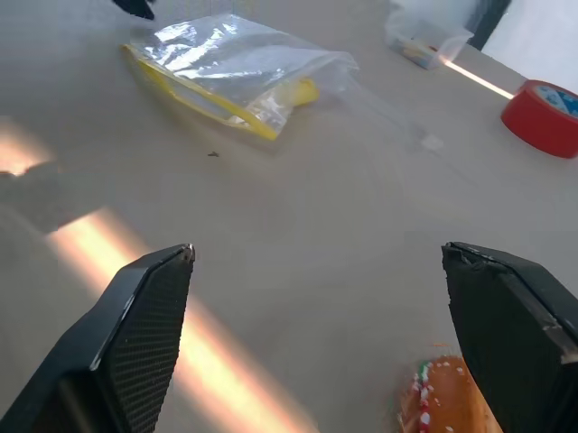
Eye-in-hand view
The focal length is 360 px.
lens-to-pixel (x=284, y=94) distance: 32 centimetres
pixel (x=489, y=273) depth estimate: 8 centimetres
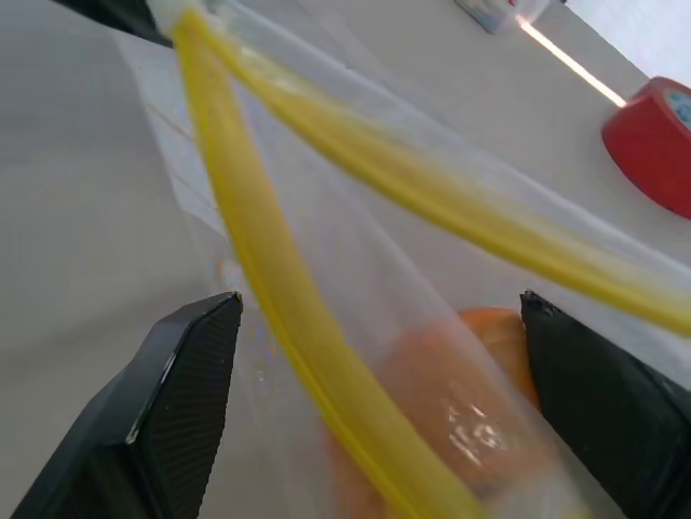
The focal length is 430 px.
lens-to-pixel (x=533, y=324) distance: 9 centimetres
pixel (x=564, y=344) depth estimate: 9 centimetres
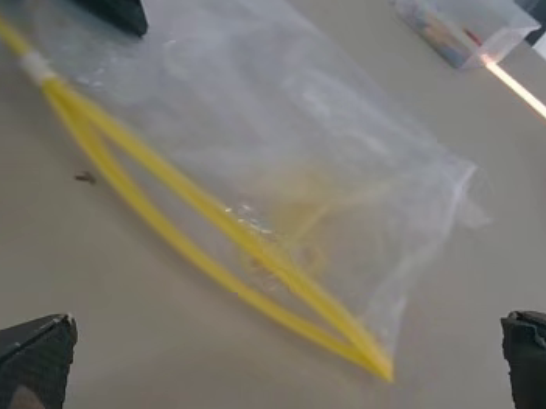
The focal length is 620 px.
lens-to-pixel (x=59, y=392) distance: 9 centimetres
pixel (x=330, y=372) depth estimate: 23 centimetres
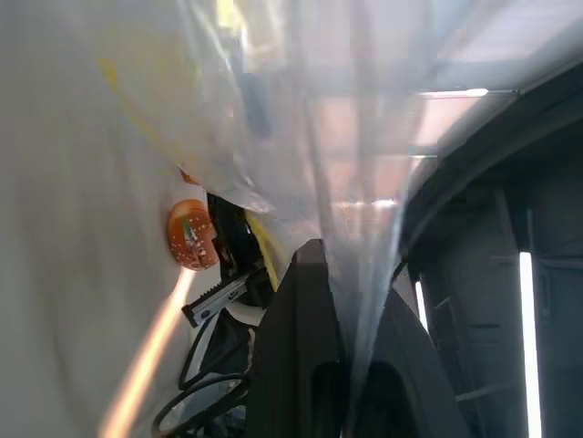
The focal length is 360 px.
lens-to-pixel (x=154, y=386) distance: 27 centimetres
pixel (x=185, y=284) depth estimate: 36 centimetres
